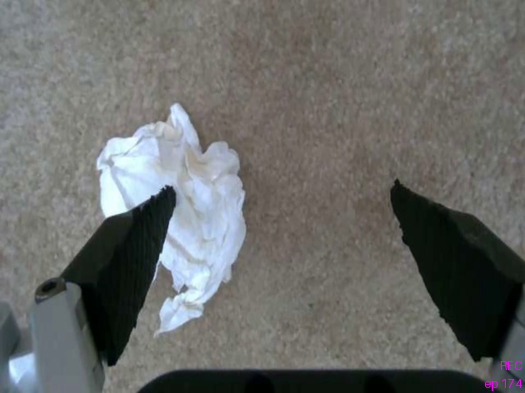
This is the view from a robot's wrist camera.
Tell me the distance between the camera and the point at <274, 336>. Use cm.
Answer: 16.9 centimetres
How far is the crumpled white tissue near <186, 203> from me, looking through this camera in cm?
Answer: 14.0 centimetres
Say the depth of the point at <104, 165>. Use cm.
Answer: 14.0 centimetres
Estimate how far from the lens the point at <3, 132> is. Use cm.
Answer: 15.4 centimetres
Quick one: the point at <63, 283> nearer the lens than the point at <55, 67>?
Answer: yes
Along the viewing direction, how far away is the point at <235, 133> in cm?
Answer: 14.8 centimetres
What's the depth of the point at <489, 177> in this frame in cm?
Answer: 14.8 centimetres
